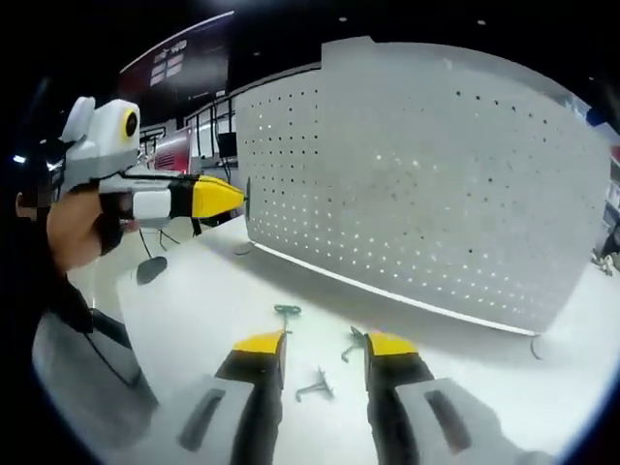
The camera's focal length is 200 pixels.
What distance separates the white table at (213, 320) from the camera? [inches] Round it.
The camera is 11 inches from the white table at (213, 320).
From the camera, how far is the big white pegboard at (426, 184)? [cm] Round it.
That's 24 centimeters.
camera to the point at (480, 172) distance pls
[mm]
About 188 millimeters from the camera.
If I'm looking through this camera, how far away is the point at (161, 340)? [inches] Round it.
It's about 9 inches away.
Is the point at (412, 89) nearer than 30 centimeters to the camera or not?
Yes.
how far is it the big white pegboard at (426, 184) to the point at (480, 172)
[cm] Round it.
Looks like 8 centimeters.
